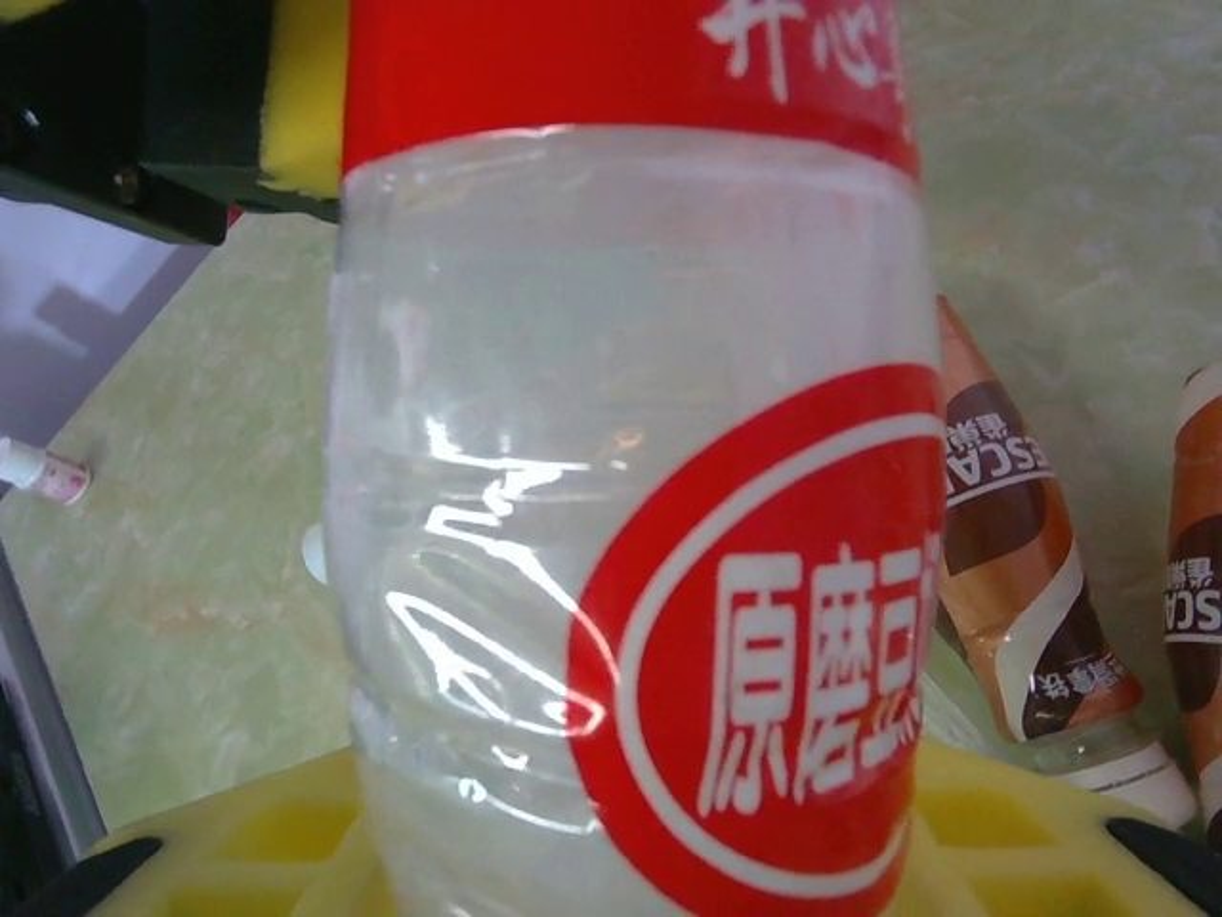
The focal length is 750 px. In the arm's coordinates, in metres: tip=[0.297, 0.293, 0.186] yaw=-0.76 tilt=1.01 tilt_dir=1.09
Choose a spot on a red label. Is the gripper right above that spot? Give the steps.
Red label: pixel (764, 652)
Where the gripper would land: (630, 751)
Gap right in the image ≈ 0.029 m
Gap up in the image ≈ -0.001 m
Image right, in the arm's axes = (cos(yaw), sin(yaw)) = (cos(-0.76), sin(-0.76)) = (0.725, -0.689)
Image up, in the arm's axes = (-sin(yaw), cos(yaw)) = (0.689, 0.725)
Move = gap right × image right + gap up × image up = 0.029 × (0.725, -0.689) + (-0.001) × (0.689, 0.725) = (0.020, -0.021) m
New position = tip + move = (0.297, 0.293) + (0.020, -0.021) = (0.317, 0.272) m
Distance to move = √(0.020² + (-0.021)²) = 0.029 m
Lined up (within 0.02 m)? 0.029 ≥ 0.02, so no
